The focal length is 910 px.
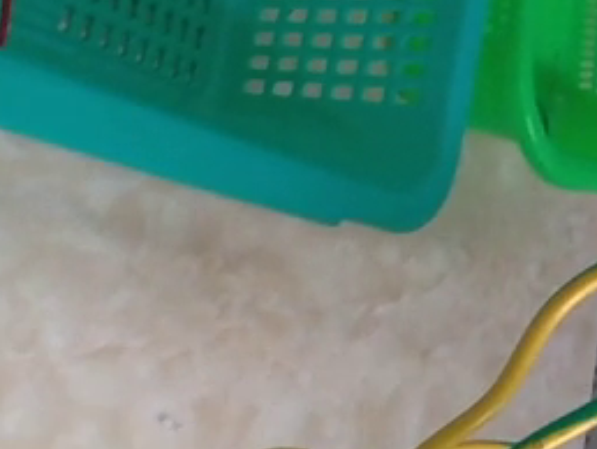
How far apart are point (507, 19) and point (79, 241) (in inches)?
8.08

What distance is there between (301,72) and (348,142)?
1.54 inches

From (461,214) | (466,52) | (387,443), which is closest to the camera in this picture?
(466,52)

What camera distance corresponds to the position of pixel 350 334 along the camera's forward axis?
47.6cm

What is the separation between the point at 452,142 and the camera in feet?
1.108

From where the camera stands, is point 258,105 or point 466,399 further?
point 466,399

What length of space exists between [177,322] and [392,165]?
11.6cm

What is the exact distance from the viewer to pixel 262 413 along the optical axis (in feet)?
1.414

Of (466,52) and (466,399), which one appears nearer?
(466,52)

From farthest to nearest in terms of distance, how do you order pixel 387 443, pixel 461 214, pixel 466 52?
pixel 461 214 > pixel 387 443 > pixel 466 52

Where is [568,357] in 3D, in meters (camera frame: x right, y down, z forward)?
(0.201, 0.098, 0.680)

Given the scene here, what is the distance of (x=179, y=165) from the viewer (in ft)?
0.794

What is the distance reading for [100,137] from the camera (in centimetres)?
22.3

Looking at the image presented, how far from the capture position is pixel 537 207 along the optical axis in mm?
624

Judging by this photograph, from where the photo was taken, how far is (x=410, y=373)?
52.2cm

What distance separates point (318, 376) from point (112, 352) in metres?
0.130

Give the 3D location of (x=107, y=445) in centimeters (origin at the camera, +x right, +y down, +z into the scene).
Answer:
(-7.5, 8.6, 36.4)

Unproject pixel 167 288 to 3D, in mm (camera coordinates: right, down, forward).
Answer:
(-54, 26, 380)

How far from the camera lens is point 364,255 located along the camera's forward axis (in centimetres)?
47.9

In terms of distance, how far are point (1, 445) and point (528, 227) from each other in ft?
1.296

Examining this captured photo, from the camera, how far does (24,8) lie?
0.313 metres

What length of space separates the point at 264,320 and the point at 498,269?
21.7 centimetres
